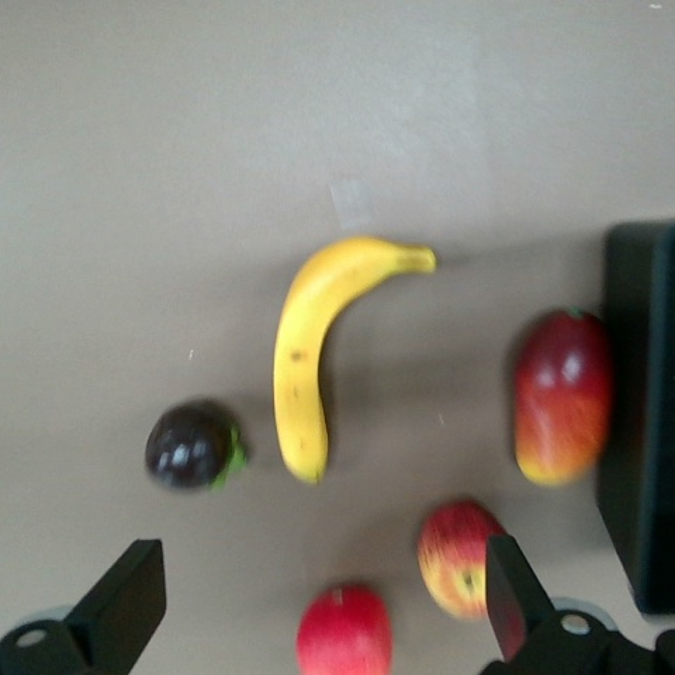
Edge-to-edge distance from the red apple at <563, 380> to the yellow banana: 7.4 cm
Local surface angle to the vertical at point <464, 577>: 81°
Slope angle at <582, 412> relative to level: 6°
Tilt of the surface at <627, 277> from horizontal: 85°
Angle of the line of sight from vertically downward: 18°
